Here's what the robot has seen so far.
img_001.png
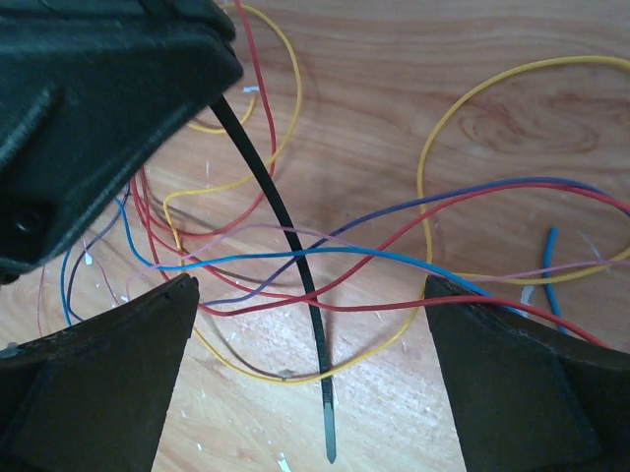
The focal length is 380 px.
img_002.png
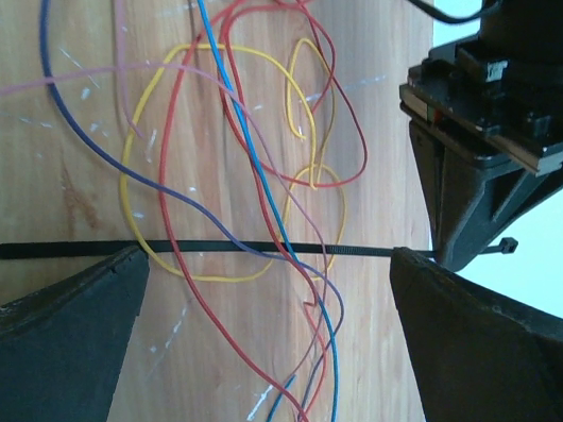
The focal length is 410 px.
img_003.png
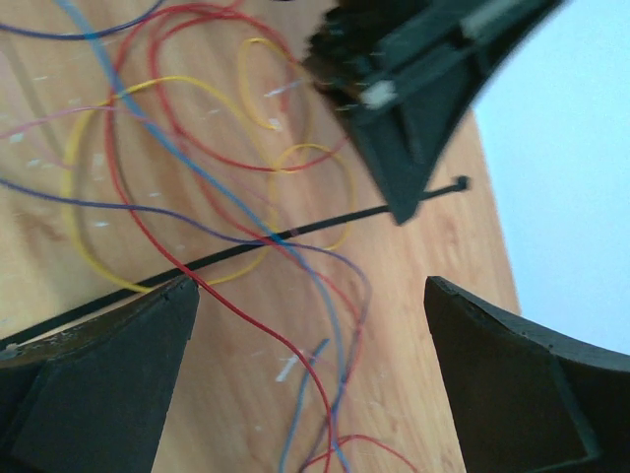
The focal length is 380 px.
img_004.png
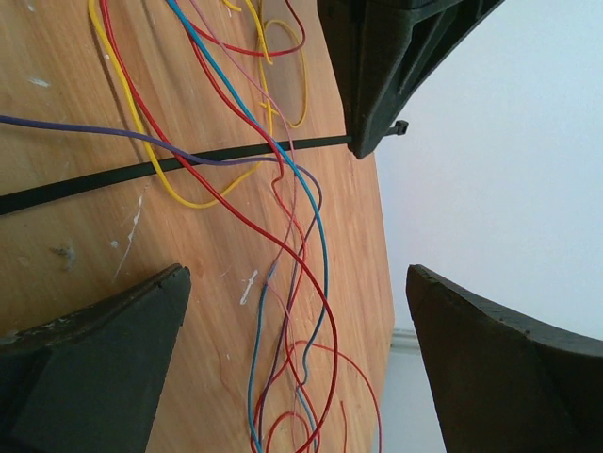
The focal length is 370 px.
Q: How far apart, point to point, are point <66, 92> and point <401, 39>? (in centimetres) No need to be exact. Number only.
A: 12
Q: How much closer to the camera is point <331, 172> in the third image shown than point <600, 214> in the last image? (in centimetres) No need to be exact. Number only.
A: 24
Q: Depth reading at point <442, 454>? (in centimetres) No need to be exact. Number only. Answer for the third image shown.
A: 37
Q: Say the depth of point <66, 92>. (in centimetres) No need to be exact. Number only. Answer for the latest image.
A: 11
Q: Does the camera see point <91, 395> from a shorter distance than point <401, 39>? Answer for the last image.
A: Yes
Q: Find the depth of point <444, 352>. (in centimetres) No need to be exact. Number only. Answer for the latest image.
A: 11
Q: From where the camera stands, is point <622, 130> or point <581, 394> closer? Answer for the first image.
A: point <581, 394>
